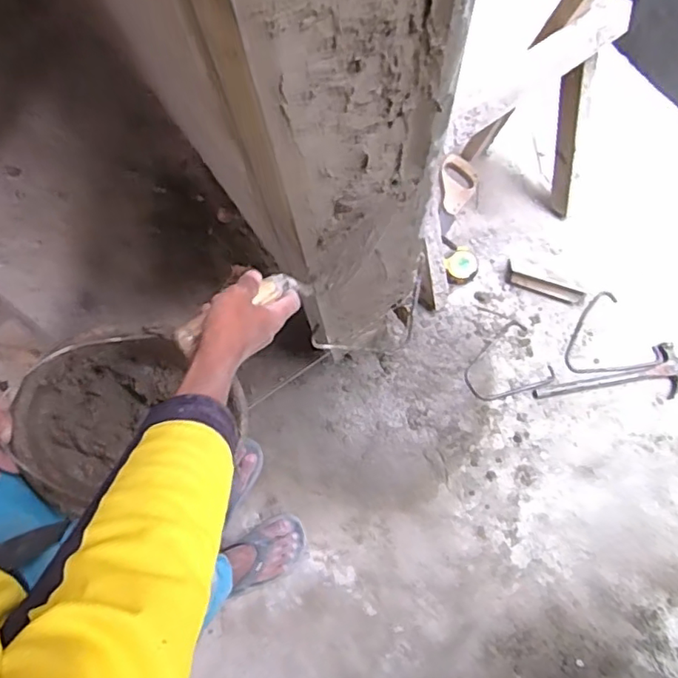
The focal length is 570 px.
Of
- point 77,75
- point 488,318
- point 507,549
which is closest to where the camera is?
point 507,549

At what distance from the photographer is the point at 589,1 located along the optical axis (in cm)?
91.8

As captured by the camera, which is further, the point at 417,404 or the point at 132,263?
the point at 132,263

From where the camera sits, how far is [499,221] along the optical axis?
135.1 centimetres

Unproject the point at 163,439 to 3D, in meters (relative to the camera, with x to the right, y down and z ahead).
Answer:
(-0.130, 0.074, 0.423)

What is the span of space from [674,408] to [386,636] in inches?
30.51

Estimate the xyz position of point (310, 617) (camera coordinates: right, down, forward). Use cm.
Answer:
(-5.8, 56.6, 115.6)

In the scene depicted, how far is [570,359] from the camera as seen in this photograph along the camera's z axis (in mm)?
1270

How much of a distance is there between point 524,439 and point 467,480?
152mm

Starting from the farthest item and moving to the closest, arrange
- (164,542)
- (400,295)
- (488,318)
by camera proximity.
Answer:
(488,318) → (400,295) → (164,542)

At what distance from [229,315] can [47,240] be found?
44.05 inches

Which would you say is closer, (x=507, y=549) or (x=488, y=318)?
(x=507, y=549)

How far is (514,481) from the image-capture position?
120.4 centimetres

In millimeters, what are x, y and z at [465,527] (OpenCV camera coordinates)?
(265, 393, 1188)

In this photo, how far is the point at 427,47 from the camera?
0.467 m

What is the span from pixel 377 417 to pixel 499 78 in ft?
2.339

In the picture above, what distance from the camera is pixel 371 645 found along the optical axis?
1133 millimetres

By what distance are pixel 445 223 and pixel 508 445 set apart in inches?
21.09

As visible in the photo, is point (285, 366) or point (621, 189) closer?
point (285, 366)

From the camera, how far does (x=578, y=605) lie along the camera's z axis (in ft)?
3.714

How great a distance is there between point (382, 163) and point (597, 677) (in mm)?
1037

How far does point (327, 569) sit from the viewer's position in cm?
118.5

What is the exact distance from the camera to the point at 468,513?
1.193m
